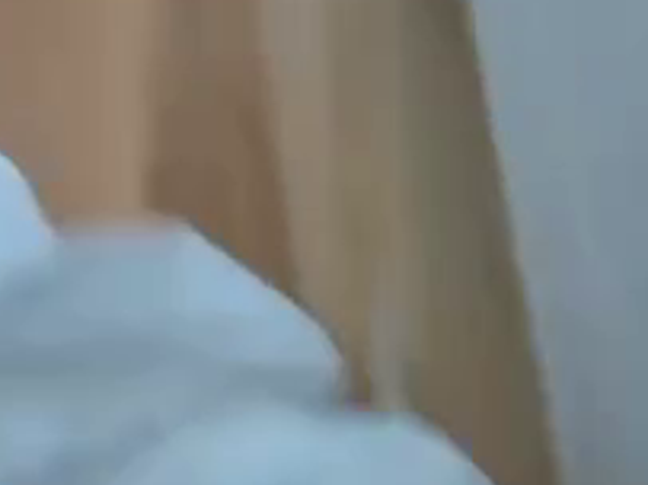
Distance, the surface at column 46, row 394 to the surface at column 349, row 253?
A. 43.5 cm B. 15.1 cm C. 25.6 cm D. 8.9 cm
D.

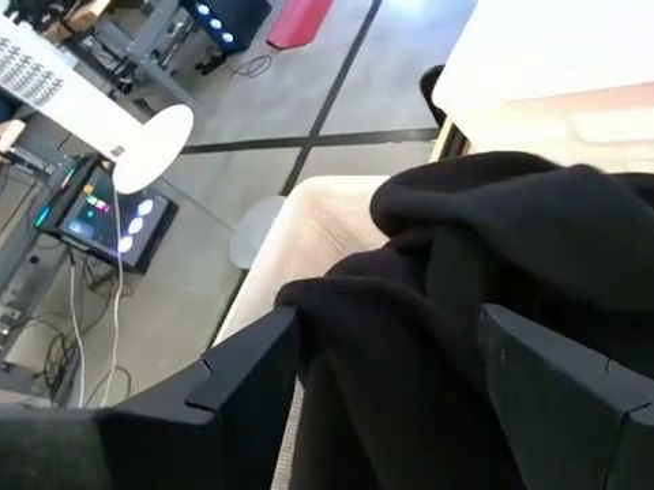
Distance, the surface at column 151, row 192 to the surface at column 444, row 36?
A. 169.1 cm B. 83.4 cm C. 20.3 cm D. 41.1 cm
A.

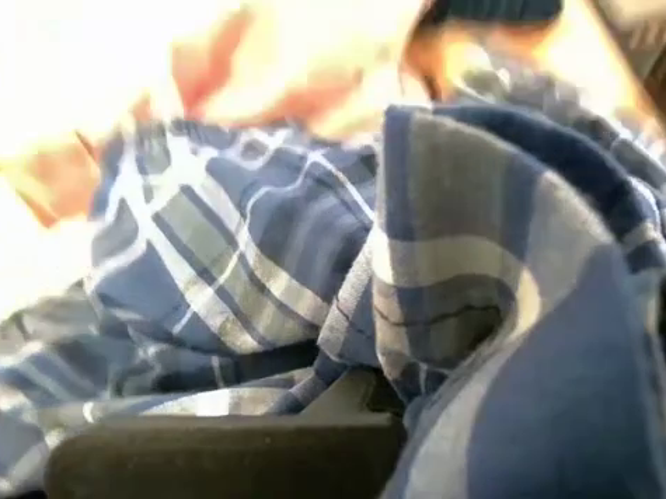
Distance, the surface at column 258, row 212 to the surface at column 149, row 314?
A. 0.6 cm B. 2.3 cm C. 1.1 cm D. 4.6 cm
D.

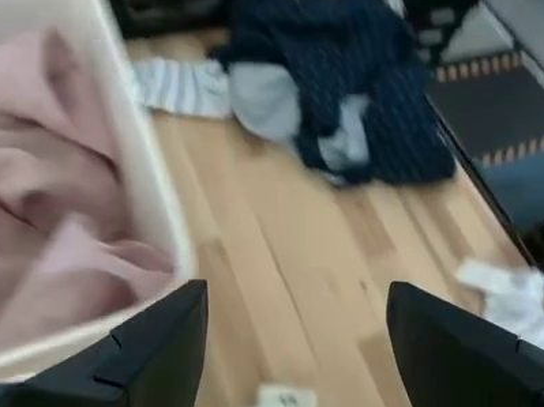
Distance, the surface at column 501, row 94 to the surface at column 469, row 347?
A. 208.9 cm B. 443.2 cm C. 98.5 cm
A.

